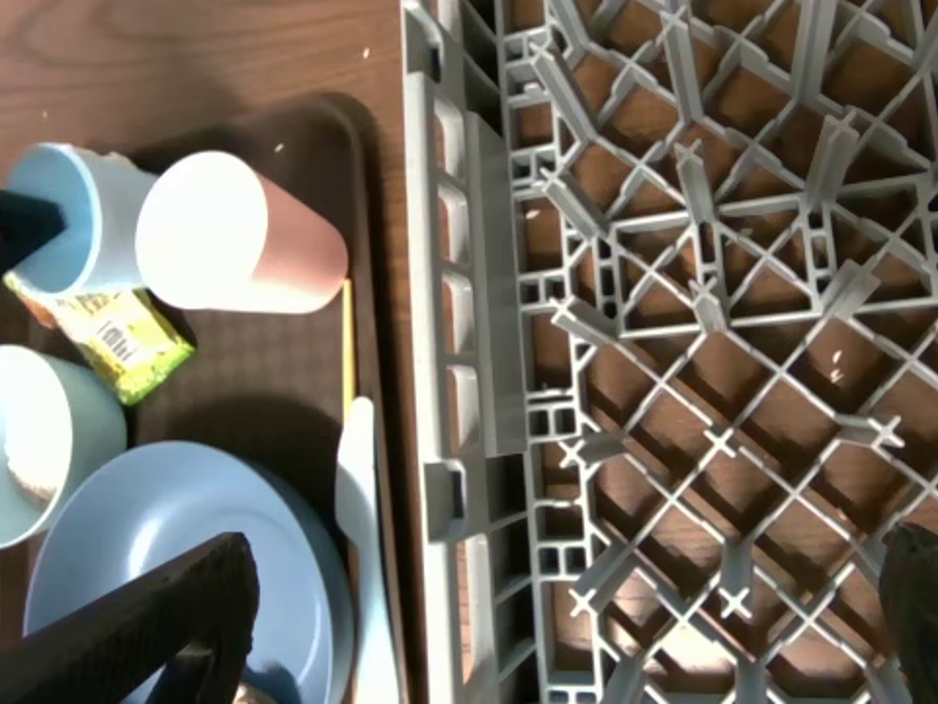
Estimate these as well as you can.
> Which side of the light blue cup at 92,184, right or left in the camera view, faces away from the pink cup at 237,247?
Left
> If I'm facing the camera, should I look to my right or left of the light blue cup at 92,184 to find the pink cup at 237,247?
Left
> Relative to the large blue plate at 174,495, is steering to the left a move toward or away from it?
Toward
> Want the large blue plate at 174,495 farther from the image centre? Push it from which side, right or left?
Right
